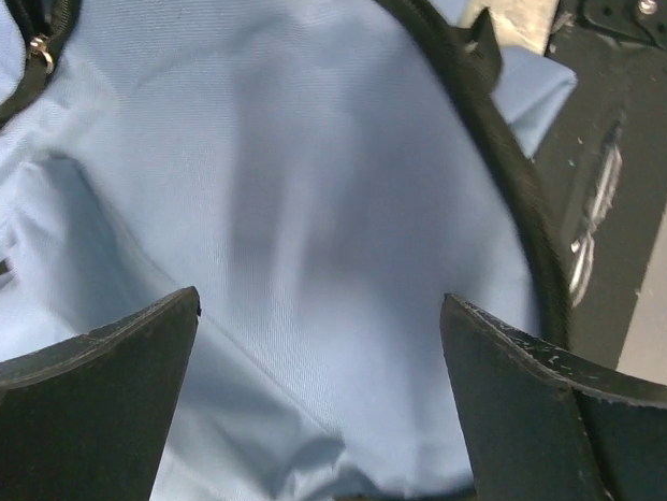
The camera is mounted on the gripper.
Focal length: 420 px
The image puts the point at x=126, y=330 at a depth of 0.101 m.
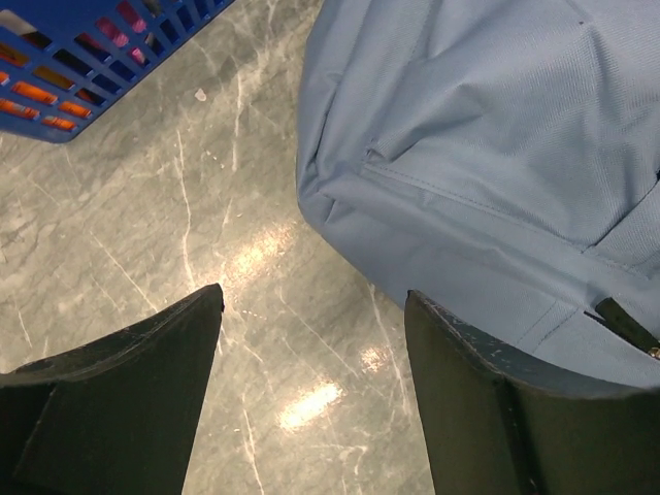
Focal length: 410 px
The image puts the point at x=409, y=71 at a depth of 0.219 m.
